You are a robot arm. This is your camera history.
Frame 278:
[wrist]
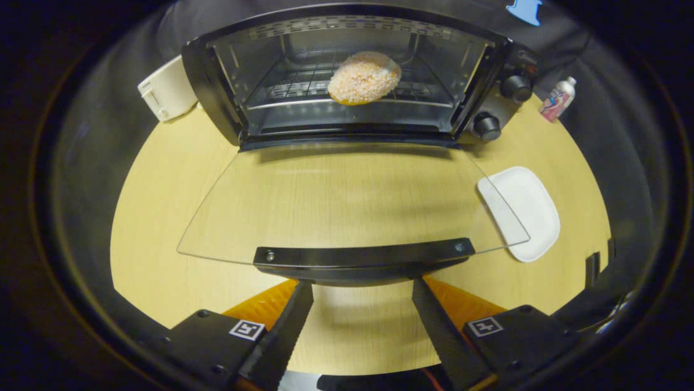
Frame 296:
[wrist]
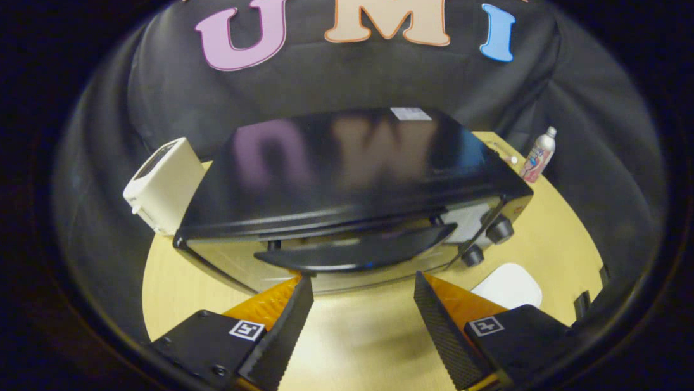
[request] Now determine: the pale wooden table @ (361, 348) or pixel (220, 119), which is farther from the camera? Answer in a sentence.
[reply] Pixel (220, 119), it's more distant.
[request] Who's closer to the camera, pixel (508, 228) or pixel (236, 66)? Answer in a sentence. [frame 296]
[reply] It's pixel (508, 228).
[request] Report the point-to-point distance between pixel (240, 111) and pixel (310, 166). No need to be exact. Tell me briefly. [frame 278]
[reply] Straight line: 5 inches.
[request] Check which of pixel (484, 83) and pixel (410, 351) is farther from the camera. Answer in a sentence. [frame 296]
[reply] That's pixel (484, 83).
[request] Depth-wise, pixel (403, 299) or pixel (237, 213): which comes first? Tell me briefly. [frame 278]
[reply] Pixel (403, 299), I think.
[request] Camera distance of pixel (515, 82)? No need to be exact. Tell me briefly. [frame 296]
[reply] Around 17 inches.
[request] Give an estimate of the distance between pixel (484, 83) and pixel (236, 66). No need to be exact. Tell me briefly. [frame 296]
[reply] Somewhere around 29 inches.
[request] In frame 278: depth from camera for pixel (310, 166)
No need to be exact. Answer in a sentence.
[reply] The depth is 10 inches.
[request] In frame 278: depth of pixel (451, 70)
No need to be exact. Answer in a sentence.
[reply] I'd say 7 inches.
